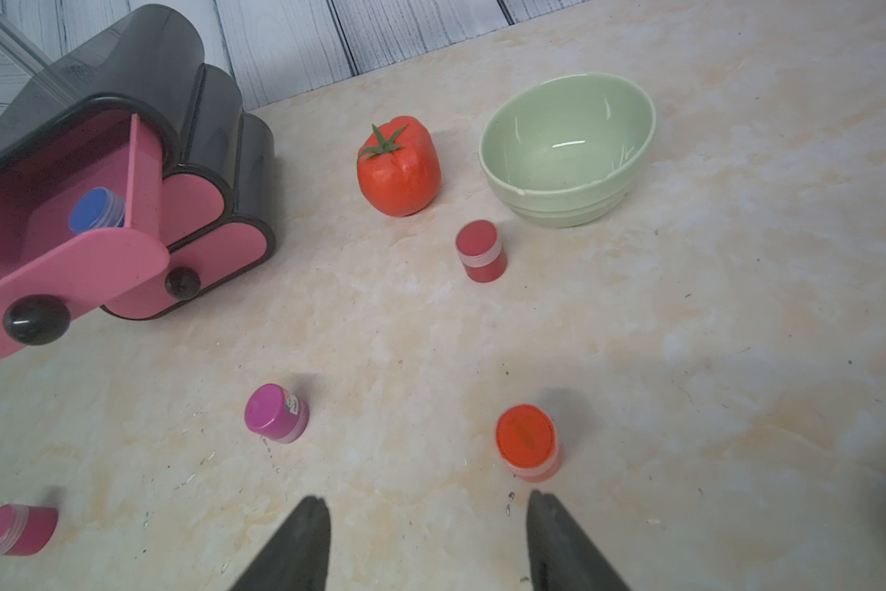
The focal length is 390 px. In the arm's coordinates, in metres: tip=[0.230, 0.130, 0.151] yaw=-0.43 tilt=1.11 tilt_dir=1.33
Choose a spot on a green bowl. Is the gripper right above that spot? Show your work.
Green bowl: pixel (565, 144)
Spot straight below the gripper: (526, 538)
Gap right in the image ≈ 0.068 m
Gap up in the image ≈ 0.246 m
Image right, in the arm's axes = (cos(yaw), sin(yaw)) = (cos(-0.43), sin(-0.43)) = (0.909, -0.417)
Image up, in the arm's axes = (-sin(yaw), cos(yaw)) = (0.417, 0.909)
Move = gap right × image right + gap up × image up = 0.068 × (0.909, -0.417) + 0.246 × (0.417, 0.909) = (0.164, 0.195) m
Goal = tip + move = (0.230, 0.130) + (0.164, 0.195) = (0.394, 0.325) m
Length of the move = √(0.164² + 0.195²) = 0.255 m
Lined up (within 0.02 m)? 0.255 ≥ 0.02, so no
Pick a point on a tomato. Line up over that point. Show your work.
Tomato: pixel (396, 161)
Spot straight below the gripper: (526, 538)
Gap right in the image ≈ -0.062 m
Gap up in the image ≈ 0.239 m
Image right, in the arm's axes = (cos(yaw), sin(yaw)) = (cos(-0.43), sin(-0.43)) = (0.909, -0.417)
Image up, in the arm's axes = (-sin(yaw), cos(yaw)) = (0.417, 0.909)
Move = gap right × image right + gap up × image up = -0.062 × (0.909, -0.417) + 0.239 × (0.417, 0.909) = (0.043, 0.243) m
Goal = tip + move = (0.230, 0.130) + (0.043, 0.243) = (0.273, 0.373) m
Length of the move = √(0.043² + 0.243²) = 0.247 m
Lined up already (within 0.02 m)? 0.247 ≥ 0.02, so no
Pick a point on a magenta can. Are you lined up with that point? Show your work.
Magenta can: pixel (277, 413)
Spot straight below the gripper: (526, 538)
Gap right in the image ≈ -0.153 m
Gap up in the image ≈ 0.067 m
Image right, in the arm's axes = (cos(yaw), sin(yaw)) = (cos(-0.43), sin(-0.43)) = (0.909, -0.417)
Image up, in the arm's axes = (-sin(yaw), cos(yaw)) = (0.417, 0.909)
Move = gap right × image right + gap up × image up = -0.153 × (0.909, -0.417) + 0.067 × (0.417, 0.909) = (-0.111, 0.125) m
Goal = tip + move = (0.230, 0.130) + (-0.111, 0.125) = (0.119, 0.255) m
Length of the move = √((-0.111)² + 0.125²) = 0.167 m
Lined up (within 0.02 m)? 0.167 ≥ 0.02, so no
